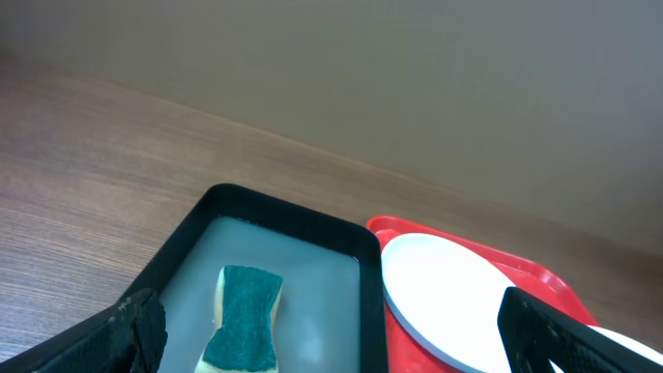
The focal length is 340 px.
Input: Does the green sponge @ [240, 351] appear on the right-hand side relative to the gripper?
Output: No.
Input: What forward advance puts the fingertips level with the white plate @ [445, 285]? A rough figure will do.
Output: 23 centimetres.
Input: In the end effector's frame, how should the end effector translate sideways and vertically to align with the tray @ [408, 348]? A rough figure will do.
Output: 7 centimetres to the right, 19 centimetres down.
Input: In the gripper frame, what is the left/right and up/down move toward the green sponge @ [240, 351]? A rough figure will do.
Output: 6 centimetres to the left, 12 centimetres down.
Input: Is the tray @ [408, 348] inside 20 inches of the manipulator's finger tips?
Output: Yes.
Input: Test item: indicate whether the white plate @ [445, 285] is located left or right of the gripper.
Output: Right.
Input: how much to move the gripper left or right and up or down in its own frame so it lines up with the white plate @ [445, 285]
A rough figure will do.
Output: 13 centimetres to the right, 21 centimetres down.
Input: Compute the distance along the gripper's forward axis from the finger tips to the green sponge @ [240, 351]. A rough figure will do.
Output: 8 centimetres.
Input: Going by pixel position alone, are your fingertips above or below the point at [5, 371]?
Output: Above.
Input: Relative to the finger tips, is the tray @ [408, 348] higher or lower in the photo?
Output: Lower.
